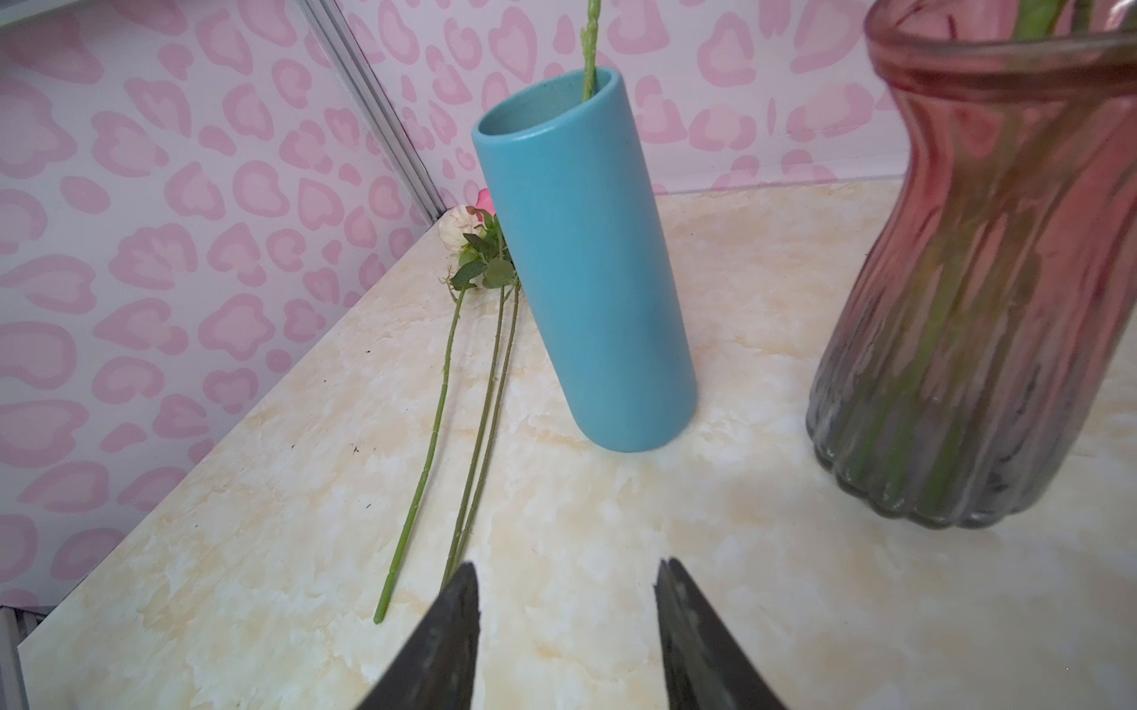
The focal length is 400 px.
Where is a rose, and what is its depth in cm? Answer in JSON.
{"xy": [459, 223], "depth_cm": 54.9}
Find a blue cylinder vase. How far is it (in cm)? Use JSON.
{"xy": [558, 149], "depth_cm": 15.9}
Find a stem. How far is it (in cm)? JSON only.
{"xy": [412, 513], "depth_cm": 32.5}
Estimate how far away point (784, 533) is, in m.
0.232
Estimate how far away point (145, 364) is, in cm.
50.0
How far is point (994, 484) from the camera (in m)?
0.175
